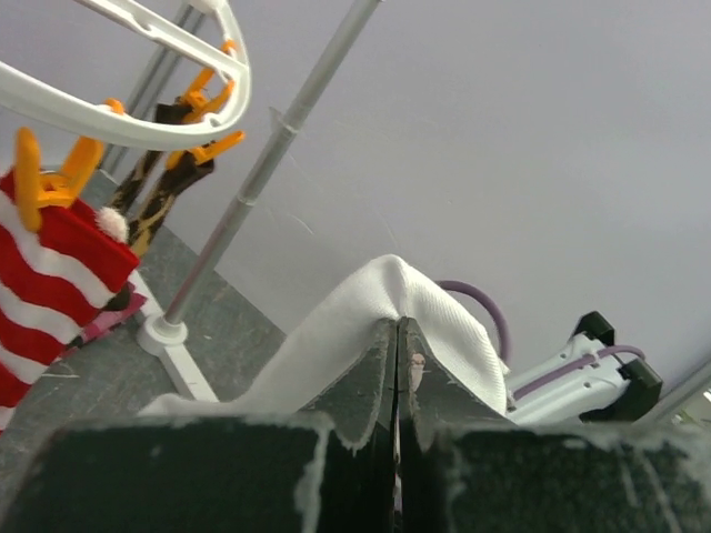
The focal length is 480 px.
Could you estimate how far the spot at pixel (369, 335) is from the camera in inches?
5.4in
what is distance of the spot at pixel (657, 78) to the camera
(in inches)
25.7in
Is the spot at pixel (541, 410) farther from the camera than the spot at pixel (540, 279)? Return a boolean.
False
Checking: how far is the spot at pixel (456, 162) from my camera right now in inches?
30.1in
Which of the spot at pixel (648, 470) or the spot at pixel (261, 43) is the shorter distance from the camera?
The spot at pixel (648, 470)
